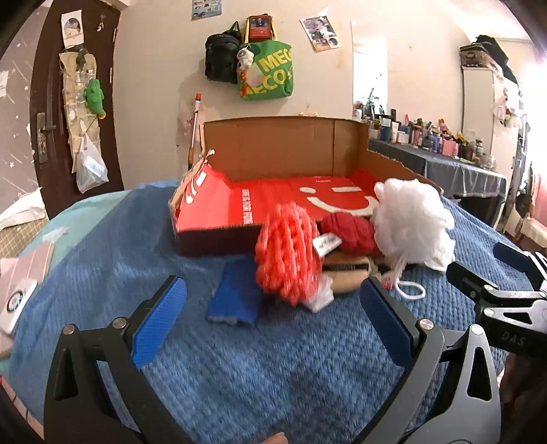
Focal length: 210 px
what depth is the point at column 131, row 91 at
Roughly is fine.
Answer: 103 cm
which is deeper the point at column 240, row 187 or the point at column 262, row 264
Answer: The point at column 240, row 187
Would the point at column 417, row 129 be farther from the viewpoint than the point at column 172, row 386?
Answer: Yes
